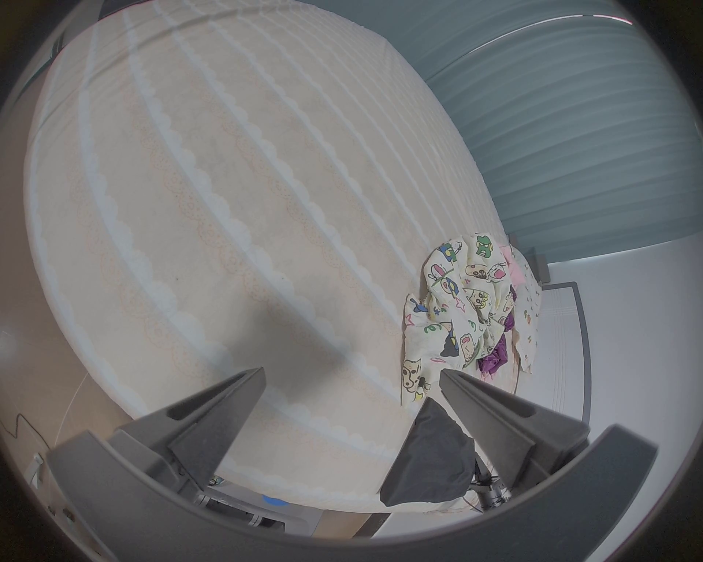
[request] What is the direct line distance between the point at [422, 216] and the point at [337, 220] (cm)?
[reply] 19.1 cm.
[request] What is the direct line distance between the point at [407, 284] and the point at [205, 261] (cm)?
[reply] 23.9 cm.
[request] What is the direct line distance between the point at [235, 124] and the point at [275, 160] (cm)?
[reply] 6.1 cm.
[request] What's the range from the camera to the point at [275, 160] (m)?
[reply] 0.166 m.
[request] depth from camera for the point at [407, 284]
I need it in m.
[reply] 0.264 m.
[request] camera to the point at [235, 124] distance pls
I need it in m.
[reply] 0.140 m.
